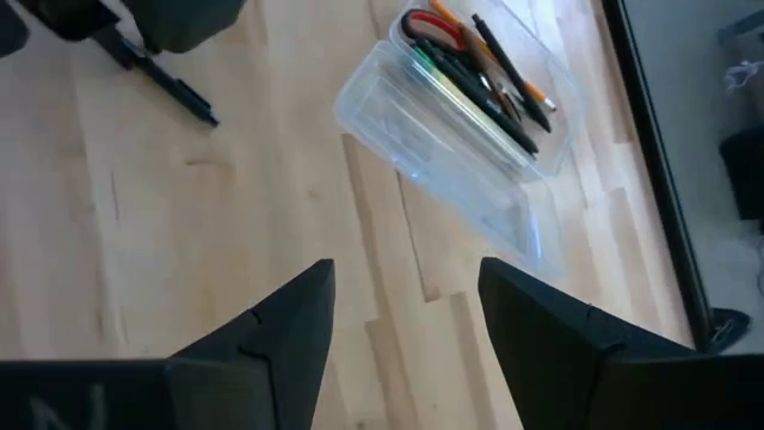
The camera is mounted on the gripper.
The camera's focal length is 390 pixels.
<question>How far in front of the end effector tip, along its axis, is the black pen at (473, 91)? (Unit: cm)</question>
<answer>Still 30.2 cm.</answer>
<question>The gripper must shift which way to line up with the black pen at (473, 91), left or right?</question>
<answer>Right!</answer>
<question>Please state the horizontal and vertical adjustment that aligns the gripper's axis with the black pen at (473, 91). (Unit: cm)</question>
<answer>You'd move 7.8 cm right and 3.3 cm up.</answer>
